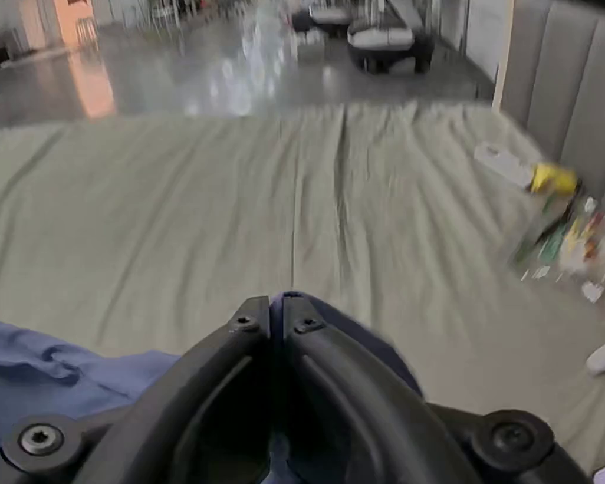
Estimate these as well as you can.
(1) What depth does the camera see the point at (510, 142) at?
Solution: Looks like 0.692 metres.
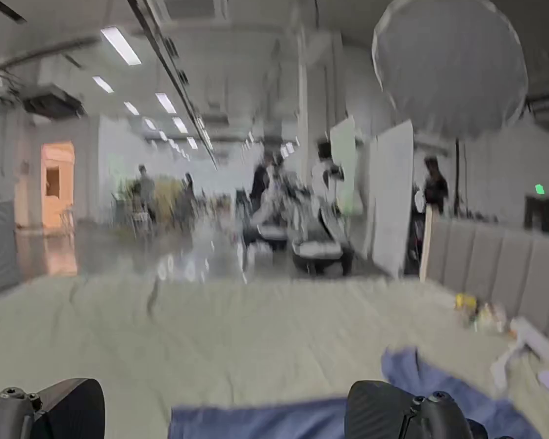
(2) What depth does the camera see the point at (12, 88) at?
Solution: Looks like 4.356 metres.
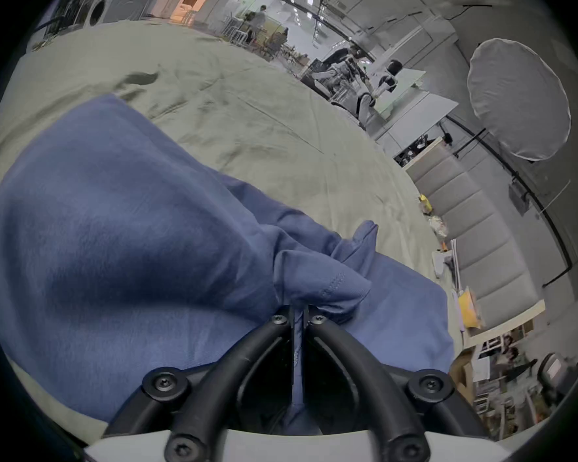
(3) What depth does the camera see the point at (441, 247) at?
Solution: Looks like 0.626 metres.
